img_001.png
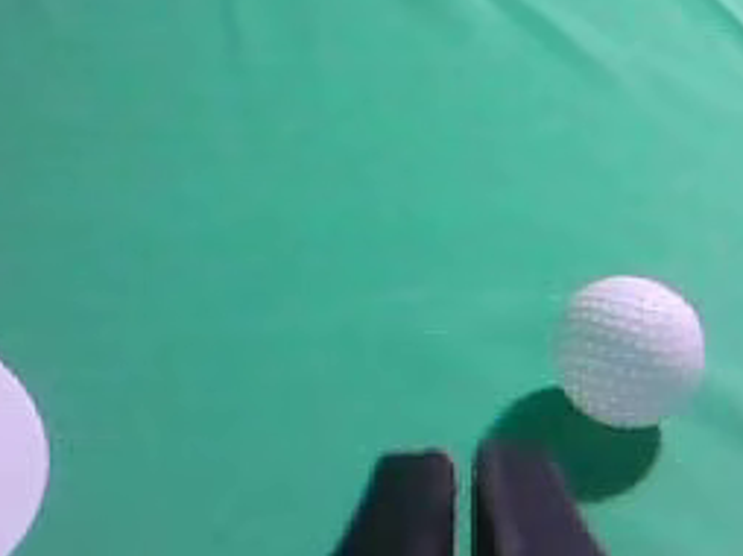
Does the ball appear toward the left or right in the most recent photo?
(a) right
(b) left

(a)

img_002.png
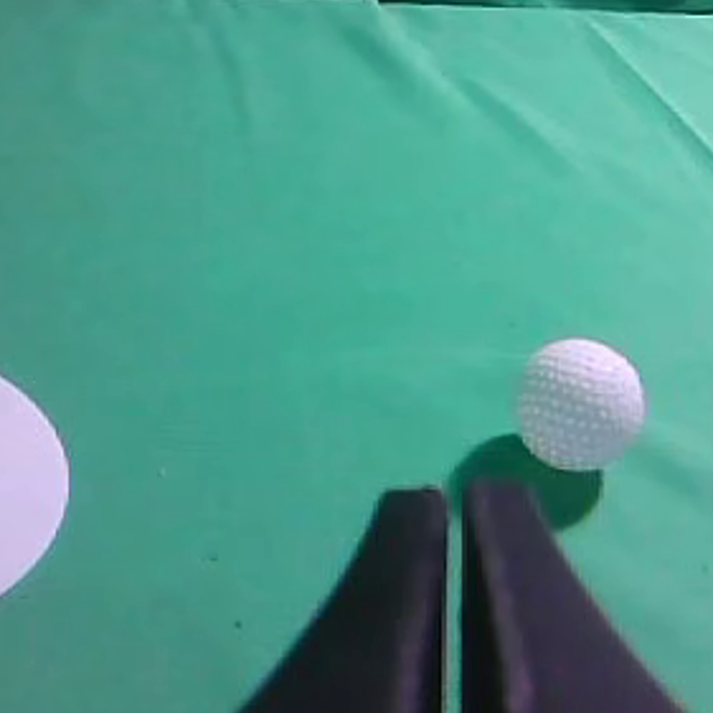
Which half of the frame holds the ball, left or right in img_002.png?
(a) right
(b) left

(a)

